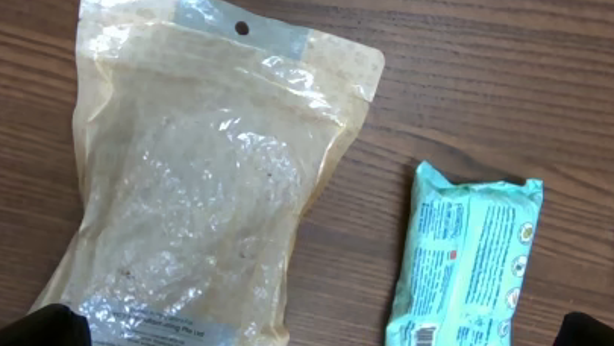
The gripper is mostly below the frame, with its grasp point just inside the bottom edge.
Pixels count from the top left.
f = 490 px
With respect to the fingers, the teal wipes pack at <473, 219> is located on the right.
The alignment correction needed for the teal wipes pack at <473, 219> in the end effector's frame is 8.9 centimetres right and 7.8 centimetres down.
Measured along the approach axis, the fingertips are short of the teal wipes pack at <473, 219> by 16.2 centimetres.
